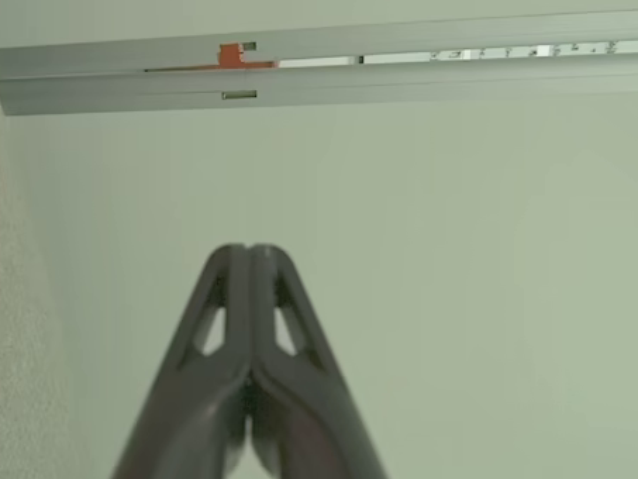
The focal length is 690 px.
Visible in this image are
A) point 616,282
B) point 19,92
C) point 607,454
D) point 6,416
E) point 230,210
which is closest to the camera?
point 6,416

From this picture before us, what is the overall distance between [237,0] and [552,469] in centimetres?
73.9

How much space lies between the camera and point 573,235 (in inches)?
30.79

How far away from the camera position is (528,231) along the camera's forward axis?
2.551ft

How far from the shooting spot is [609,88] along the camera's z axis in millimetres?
690

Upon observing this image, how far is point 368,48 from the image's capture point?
2.175 feet

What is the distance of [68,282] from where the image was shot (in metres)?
0.779

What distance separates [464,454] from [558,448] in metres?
0.120

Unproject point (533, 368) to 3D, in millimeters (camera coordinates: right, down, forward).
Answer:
(256, 156, 878)

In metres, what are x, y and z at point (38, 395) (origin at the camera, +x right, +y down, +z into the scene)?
(-0.159, 0.089, 0.376)

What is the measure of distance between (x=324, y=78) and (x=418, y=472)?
1.869 ft

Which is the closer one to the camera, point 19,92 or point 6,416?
point 6,416

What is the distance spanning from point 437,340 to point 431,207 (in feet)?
0.595

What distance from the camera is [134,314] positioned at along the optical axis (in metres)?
0.807

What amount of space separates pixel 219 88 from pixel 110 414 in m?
0.471

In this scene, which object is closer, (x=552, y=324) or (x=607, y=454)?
(x=552, y=324)

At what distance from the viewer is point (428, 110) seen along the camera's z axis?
0.699 meters

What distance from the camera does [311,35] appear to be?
653 millimetres

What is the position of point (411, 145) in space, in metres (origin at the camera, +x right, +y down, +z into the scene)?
(0.092, -0.096, 0.717)

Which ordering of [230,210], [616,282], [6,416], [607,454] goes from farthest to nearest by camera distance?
[607,454] → [616,282] → [230,210] → [6,416]

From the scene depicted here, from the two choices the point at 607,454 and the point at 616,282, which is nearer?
the point at 616,282

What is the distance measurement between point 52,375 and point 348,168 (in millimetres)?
407

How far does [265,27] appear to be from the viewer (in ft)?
2.113
